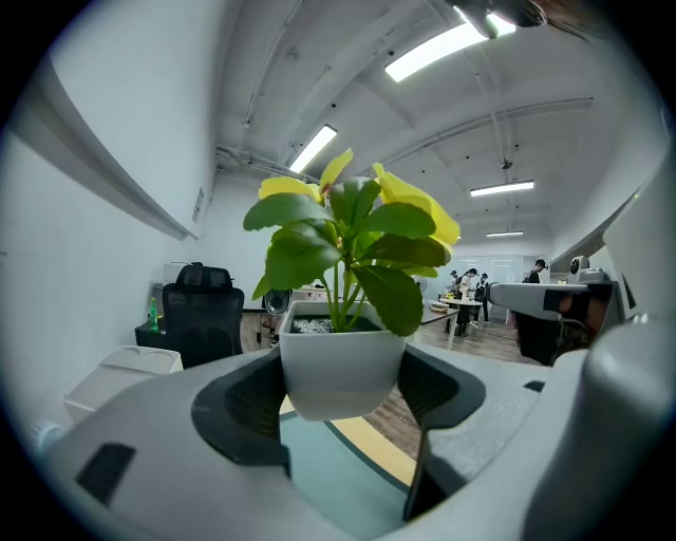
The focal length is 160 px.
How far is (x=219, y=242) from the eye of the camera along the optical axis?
2.975 metres

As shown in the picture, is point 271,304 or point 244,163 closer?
point 271,304

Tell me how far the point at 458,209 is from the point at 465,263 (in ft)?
8.087

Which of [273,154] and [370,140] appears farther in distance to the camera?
[273,154]

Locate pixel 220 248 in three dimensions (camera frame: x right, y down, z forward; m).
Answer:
(-2.581, -0.442, 2.999)

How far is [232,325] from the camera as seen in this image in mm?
852

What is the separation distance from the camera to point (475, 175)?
9.500 ft

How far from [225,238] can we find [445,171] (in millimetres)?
5266

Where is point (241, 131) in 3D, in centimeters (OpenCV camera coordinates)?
(-157.7, -221.6, 186.2)

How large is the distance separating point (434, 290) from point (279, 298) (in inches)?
275.01

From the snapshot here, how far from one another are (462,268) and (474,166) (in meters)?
4.623

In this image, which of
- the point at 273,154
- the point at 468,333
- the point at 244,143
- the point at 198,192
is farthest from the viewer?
the point at 468,333

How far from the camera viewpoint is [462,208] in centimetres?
463.2

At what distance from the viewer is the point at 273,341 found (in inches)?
84.74

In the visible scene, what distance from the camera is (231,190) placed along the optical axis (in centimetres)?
300.6

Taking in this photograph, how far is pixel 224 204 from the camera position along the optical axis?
2.956 meters

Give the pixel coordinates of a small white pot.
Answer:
(340,366)

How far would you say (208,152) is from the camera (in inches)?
70.18
